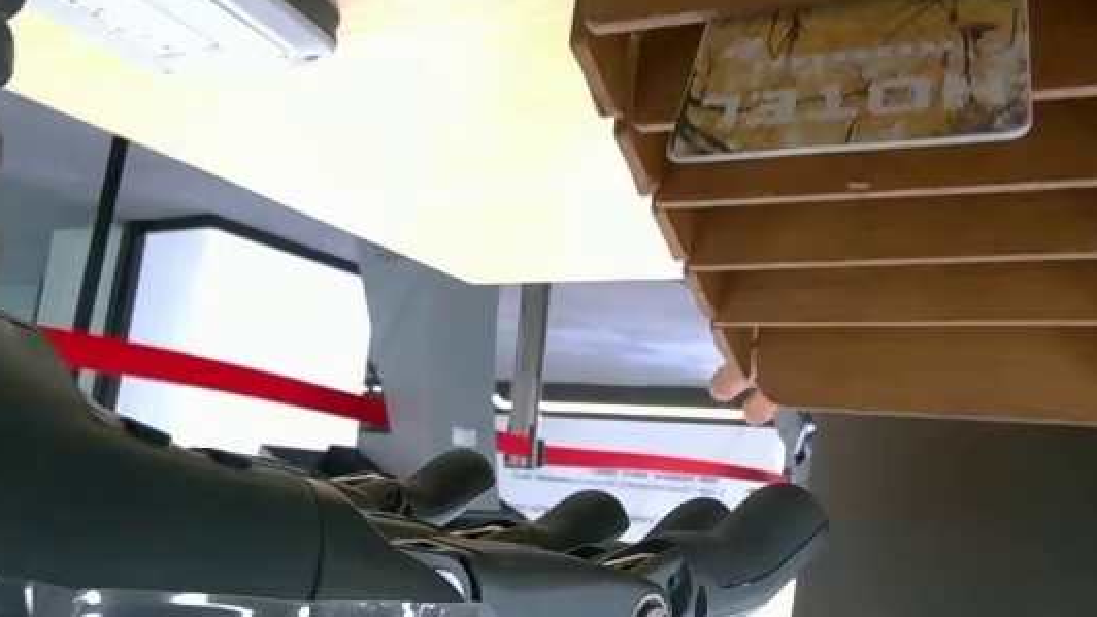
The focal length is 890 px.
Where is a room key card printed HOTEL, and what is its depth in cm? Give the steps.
Pixel: (860, 73)
Endpoints: (686, 83), (1030, 59)
Size in the image = sqrt((1030 - 686)**2 + (83 - 59)**2) = 345 px
Real size ~ 5.3 cm
Distance = focal length * real size / size in the image = 890 * 5.3 / 345 = 13.7 cm
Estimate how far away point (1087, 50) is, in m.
0.15
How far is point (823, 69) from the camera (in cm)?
14.3
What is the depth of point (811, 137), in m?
0.14
